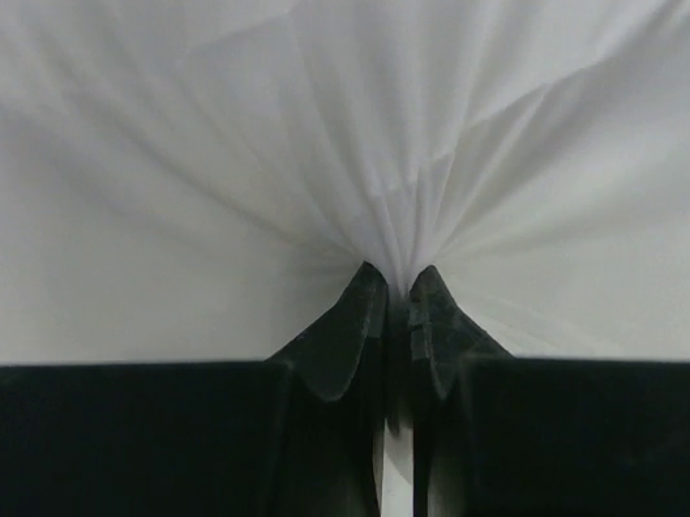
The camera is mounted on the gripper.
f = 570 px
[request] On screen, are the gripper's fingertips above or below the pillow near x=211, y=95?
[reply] below
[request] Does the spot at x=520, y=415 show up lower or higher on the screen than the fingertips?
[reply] lower
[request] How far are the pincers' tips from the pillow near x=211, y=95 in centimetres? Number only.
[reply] 11.6
